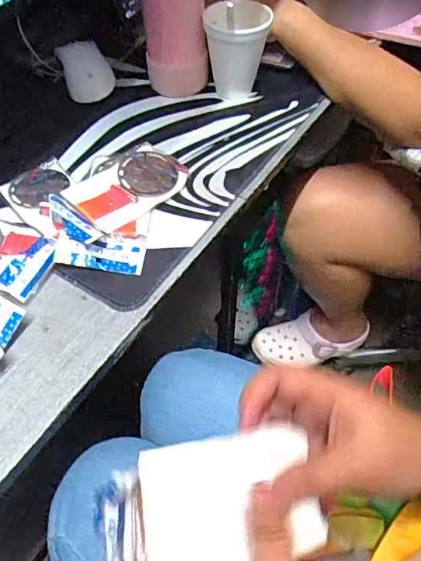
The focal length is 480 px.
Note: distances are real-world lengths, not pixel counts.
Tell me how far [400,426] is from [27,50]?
0.639m

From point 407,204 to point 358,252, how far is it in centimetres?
9.4

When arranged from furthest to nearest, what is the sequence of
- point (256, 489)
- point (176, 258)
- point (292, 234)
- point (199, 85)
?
point (292, 234) > point (199, 85) > point (176, 258) > point (256, 489)

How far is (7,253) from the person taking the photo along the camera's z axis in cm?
44.6

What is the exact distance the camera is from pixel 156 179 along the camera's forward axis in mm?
494

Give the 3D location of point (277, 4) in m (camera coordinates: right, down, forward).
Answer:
(0.082, -0.337, 0.578)

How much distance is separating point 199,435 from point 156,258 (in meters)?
0.167

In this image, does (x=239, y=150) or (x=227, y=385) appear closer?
(x=227, y=385)

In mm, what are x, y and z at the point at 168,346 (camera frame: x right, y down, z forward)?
(-69, 106, 783)

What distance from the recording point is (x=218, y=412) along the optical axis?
0.452 meters

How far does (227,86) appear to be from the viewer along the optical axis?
584 mm

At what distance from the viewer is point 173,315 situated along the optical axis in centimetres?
77.7

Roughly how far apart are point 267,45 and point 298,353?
58.8 cm

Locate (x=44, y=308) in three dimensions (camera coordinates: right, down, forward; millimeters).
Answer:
(-145, 24, 415)

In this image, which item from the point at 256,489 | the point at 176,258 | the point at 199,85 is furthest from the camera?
the point at 199,85

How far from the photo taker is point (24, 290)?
1.374 feet

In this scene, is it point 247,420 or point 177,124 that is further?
point 177,124

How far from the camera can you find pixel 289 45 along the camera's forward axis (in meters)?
0.598

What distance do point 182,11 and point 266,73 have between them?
12.8 centimetres

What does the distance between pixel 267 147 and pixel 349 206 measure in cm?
19.7

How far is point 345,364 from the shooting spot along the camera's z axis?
104.0cm

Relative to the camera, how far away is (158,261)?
0.445 meters

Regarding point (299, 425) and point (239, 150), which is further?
point (239, 150)
